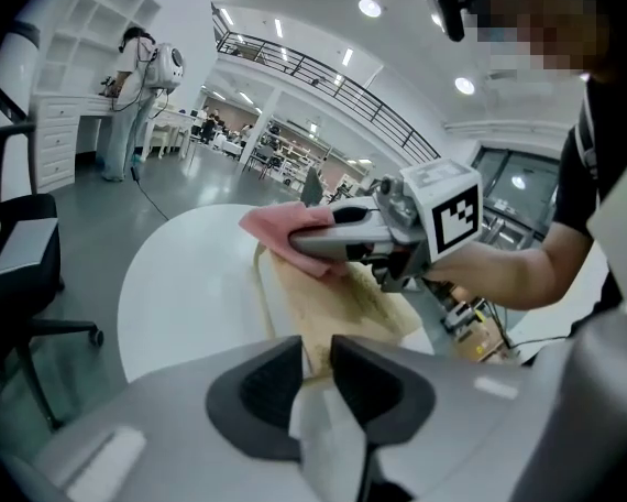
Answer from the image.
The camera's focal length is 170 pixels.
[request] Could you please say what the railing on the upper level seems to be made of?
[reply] Dark metal
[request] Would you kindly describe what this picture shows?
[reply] A wide-angle view from a gripper shows a person using a handheld device to hold a pink cloth against a yellowish board on a round white table, in a large indoor workspace with desks and another person in the background.
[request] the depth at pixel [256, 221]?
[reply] I'd say 0.17 metres.
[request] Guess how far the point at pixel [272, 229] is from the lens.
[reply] Roughly 0.17 metres from the viewpoint.
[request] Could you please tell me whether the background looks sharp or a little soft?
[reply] A little soft and blurry
